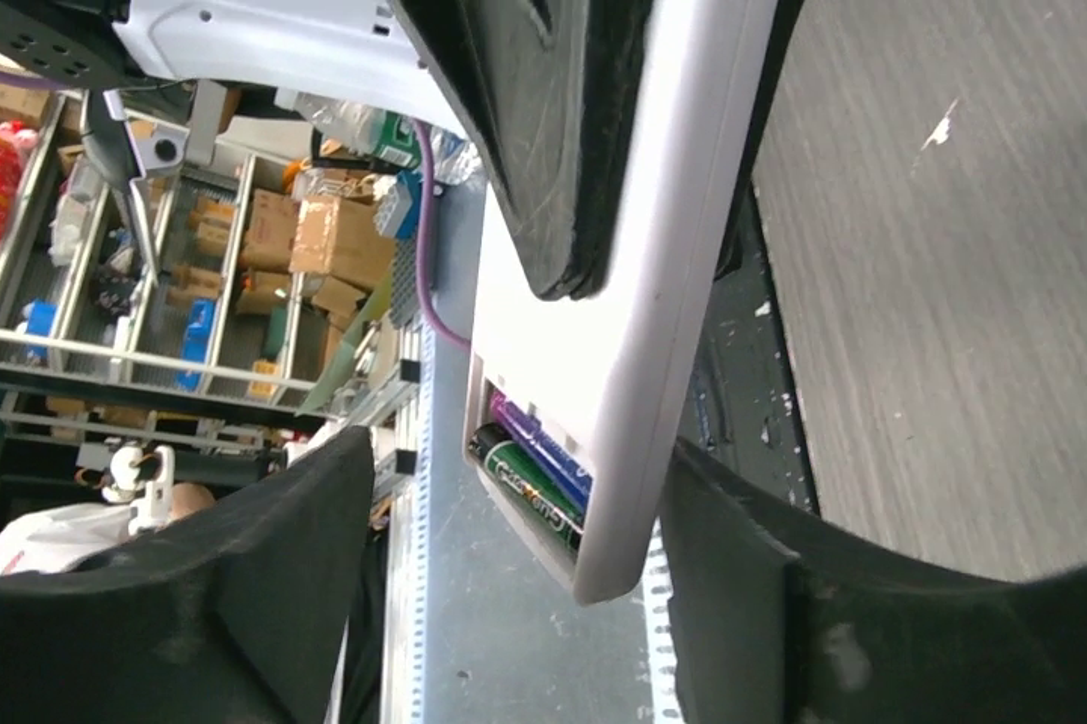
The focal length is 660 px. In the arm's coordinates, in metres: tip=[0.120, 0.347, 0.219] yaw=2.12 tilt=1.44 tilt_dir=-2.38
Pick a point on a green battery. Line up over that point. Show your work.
Green battery: at (498, 453)
Going straight down, the gripper lands at: (514, 437)
Error right in the image ≈ 0.007 m, ignoring height (the point only appears left of the landing spot because of the viewpoint)
Error up in the image ≈ -0.006 m
Image right, in the arm's axes = (cos(yaw), sin(yaw)) = (cos(2.12), sin(2.12)) = (-0.522, 0.853)
Image up, in the arm's axes = (-sin(yaw), cos(yaw)) = (-0.853, -0.522)
Move = error right × image right + error up × image up = 0.007 × (-0.522, 0.853) + (-0.006) × (-0.853, -0.522) = (0.001, 0.009) m
Goal = tip + move = (0.120, 0.347) + (0.001, 0.009) = (0.121, 0.356) m
Distance to move = √(0.001² + 0.009²) = 0.009 m
Lined up before moving (within 0.02 m)? 0.009 < 0.02, so yes
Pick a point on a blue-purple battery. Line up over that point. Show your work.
Blue-purple battery: at (569, 475)
Going straight down, the gripper lands at: (514, 437)
Error right in the image ≈ 0.031 m
Error up in the image ≈ -0.017 m
Image right, in the arm's axes = (cos(yaw), sin(yaw)) = (cos(2.12), sin(2.12)) = (-0.522, 0.853)
Image up, in the arm's axes = (-sin(yaw), cos(yaw)) = (-0.853, -0.522)
Move = error right × image right + error up × image up = 0.031 × (-0.522, 0.853) + (-0.017) × (-0.853, -0.522) = (-0.002, 0.035) m
Goal = tip + move = (0.120, 0.347) + (-0.002, 0.035) = (0.118, 0.382) m
Distance to move = √((-0.002)² + 0.035²) = 0.035 m
Lined up before moving (within 0.02 m)? 0.035 ≥ 0.02, so no
